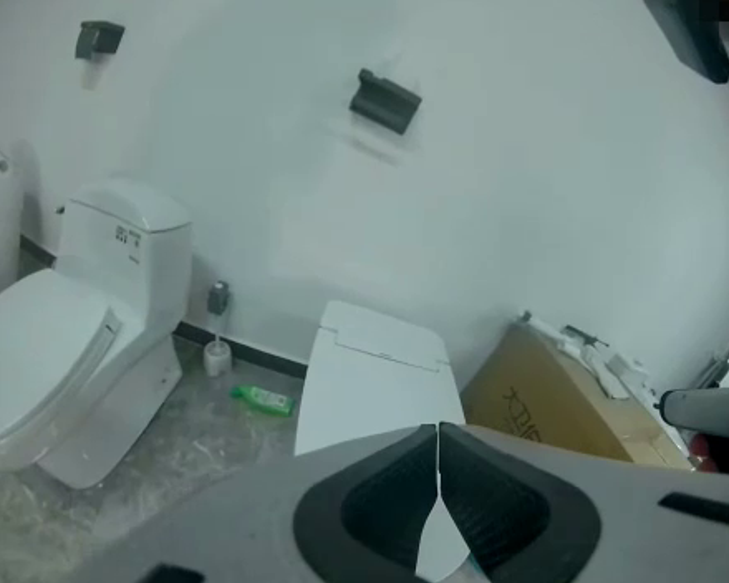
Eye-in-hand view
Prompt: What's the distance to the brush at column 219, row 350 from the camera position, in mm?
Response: Maybe 974 mm.

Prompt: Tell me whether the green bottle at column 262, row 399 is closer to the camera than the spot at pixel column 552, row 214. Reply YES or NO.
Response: NO

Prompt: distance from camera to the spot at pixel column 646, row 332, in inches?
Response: Maybe 35.8 in.

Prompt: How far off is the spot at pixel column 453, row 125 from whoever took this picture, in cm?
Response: 63.8 cm or so.

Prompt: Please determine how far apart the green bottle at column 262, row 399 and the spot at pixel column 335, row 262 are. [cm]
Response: I'd say 58.2 cm.

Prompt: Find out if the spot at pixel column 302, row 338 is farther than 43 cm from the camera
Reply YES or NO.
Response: YES

